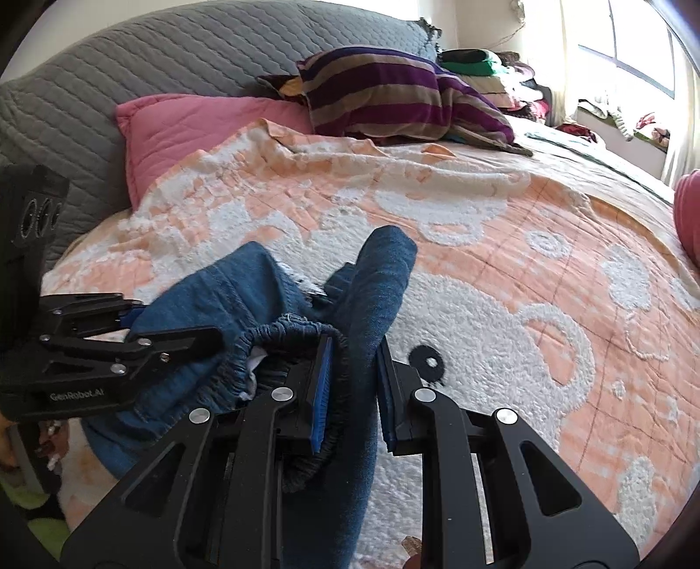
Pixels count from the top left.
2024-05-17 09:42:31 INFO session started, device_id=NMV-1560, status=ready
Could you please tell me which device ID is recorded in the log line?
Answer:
The recorded device ID is NMV-1560.
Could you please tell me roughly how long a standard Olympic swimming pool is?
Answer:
50 metres
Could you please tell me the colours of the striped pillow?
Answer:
Purple and beige
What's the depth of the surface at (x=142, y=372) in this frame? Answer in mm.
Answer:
94 millimeters
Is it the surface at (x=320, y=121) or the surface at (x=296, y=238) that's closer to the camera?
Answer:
the surface at (x=296, y=238)
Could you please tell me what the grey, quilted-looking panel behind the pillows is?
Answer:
It is the padded headboard of a bed.
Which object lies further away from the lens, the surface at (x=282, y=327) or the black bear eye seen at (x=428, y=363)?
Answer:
the black bear eye seen at (x=428, y=363)
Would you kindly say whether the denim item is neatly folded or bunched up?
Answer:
Bunched up
